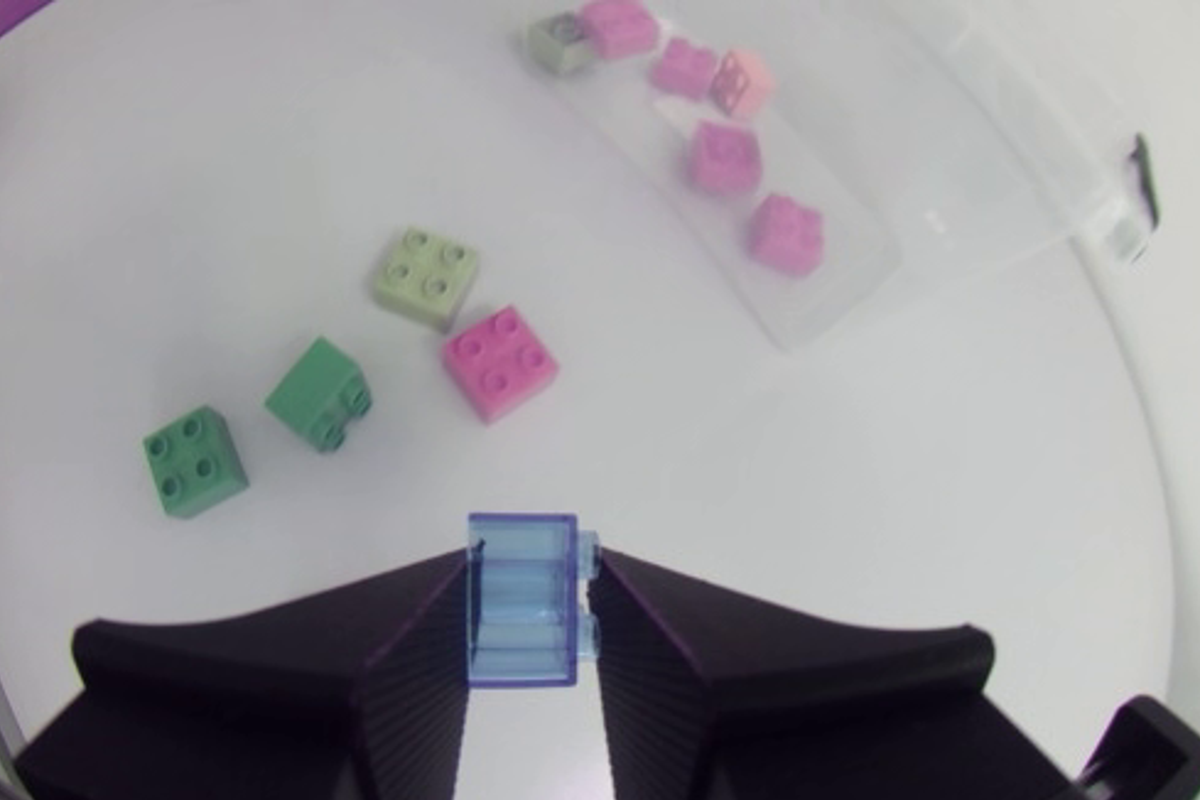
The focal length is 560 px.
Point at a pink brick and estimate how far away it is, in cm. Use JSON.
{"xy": [501, 366], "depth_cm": 20.1}
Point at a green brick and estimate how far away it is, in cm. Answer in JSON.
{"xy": [190, 452], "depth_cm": 17.4}
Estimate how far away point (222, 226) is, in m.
0.219
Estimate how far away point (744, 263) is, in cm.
25.6
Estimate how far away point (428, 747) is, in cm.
6.5
